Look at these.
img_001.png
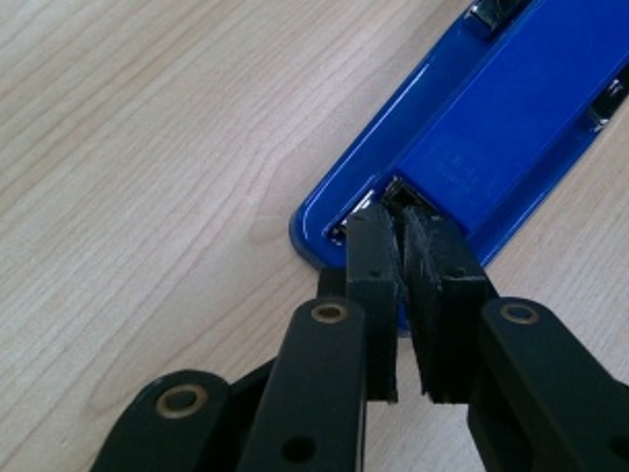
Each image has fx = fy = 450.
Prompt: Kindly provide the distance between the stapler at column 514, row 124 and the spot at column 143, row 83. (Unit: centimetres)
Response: 10.6 centimetres

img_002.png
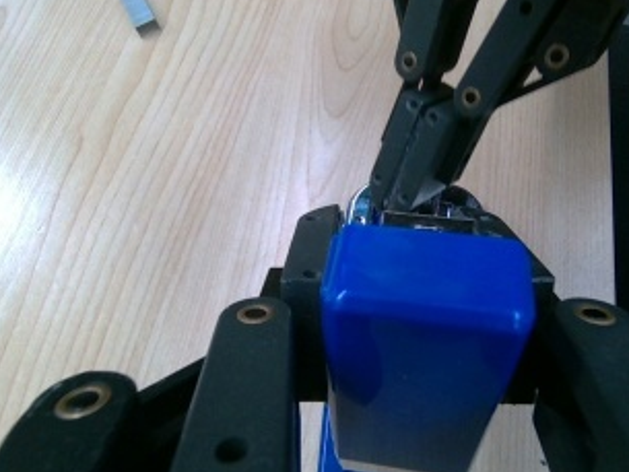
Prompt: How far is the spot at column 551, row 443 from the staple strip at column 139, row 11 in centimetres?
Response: 28.4 centimetres

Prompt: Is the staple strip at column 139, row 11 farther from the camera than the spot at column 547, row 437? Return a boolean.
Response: True

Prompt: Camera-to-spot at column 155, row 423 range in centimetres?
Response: 6.8 centimetres

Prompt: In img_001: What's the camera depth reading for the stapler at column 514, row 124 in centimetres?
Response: 11.0 centimetres

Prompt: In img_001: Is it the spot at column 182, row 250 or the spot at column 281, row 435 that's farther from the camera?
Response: The spot at column 182, row 250

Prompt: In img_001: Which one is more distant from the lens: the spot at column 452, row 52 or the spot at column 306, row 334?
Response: The spot at column 452, row 52

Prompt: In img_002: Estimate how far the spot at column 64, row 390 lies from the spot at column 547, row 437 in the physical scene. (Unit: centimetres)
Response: 7.3 centimetres

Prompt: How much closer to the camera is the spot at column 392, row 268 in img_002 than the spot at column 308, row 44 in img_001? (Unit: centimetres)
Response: 7.4 centimetres

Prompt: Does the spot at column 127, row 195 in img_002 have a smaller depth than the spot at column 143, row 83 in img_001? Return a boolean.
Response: False

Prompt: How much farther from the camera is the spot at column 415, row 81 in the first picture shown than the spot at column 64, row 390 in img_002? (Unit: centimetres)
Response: 7.1 centimetres

